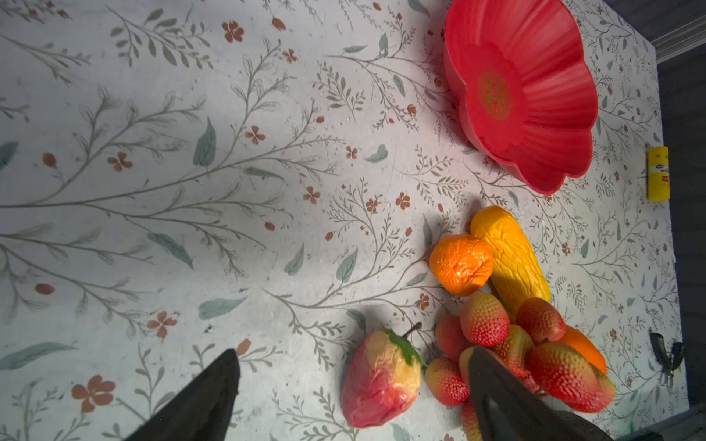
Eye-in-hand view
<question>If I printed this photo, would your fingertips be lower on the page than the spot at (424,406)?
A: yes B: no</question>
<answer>B: no</answer>
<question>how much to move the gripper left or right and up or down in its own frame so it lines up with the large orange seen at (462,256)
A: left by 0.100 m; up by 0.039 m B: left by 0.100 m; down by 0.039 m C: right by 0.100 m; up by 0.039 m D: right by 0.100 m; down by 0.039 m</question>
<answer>D: right by 0.100 m; down by 0.039 m</answer>
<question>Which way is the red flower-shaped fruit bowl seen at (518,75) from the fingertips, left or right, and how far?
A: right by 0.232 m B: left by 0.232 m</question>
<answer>A: right by 0.232 m</answer>
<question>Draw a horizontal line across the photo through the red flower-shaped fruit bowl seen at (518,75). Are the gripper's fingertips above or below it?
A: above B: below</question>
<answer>B: below</answer>
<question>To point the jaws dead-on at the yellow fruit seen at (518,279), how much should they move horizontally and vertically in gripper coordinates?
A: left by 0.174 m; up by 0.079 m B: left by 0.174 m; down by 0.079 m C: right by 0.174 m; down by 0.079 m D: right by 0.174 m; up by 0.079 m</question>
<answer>C: right by 0.174 m; down by 0.079 m</answer>
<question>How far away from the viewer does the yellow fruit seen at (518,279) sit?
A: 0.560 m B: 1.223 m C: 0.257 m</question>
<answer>C: 0.257 m</answer>
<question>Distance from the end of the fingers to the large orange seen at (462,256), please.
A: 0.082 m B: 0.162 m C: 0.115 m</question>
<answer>B: 0.162 m</answer>
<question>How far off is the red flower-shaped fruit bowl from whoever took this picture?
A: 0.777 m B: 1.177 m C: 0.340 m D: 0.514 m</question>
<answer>C: 0.340 m</answer>
